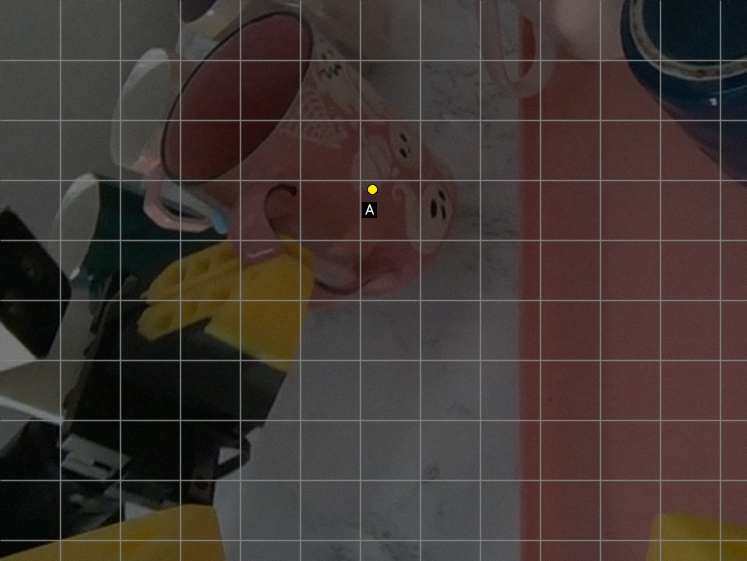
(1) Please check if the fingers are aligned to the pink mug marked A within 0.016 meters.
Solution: Nope
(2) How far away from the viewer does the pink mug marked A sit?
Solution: Around 0.294 meters
